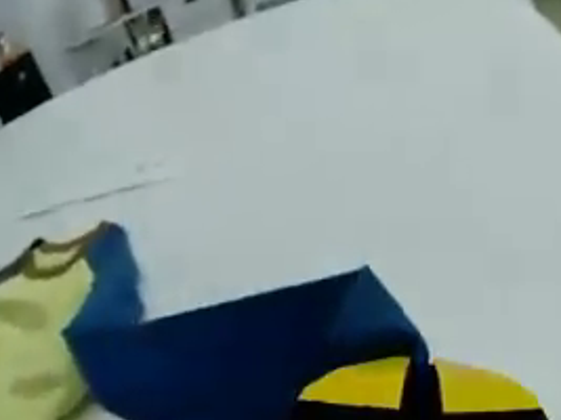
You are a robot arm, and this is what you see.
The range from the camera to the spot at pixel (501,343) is 19.1 cm.
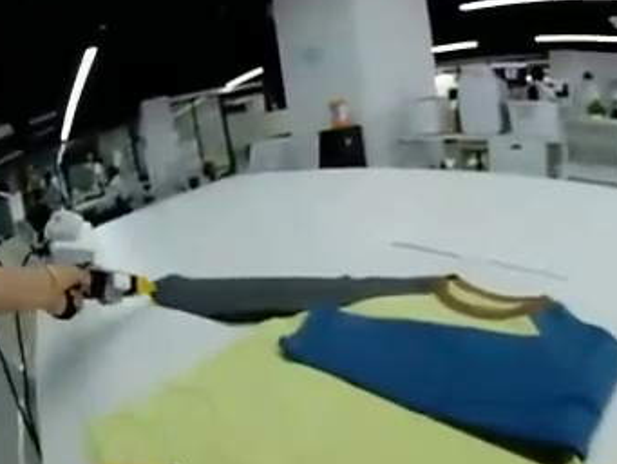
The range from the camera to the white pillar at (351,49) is 285.9 cm.
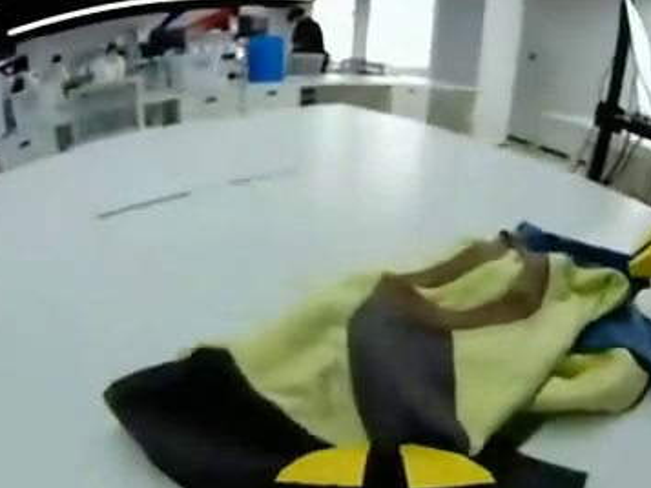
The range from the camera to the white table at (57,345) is 21.2 cm.
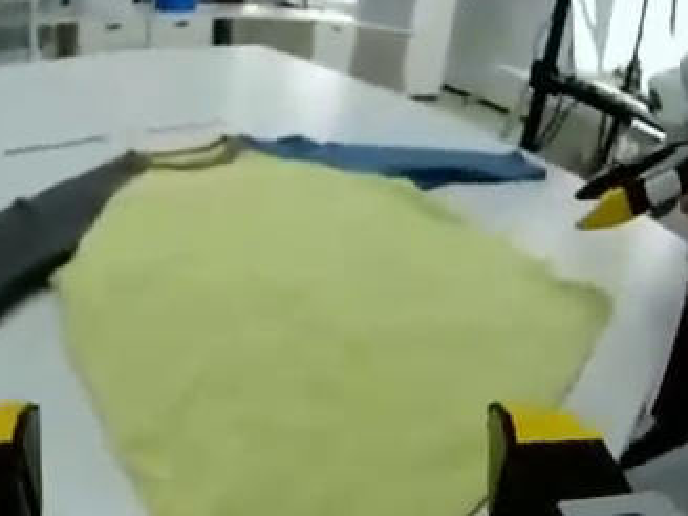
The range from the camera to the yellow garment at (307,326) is 26.9 cm.
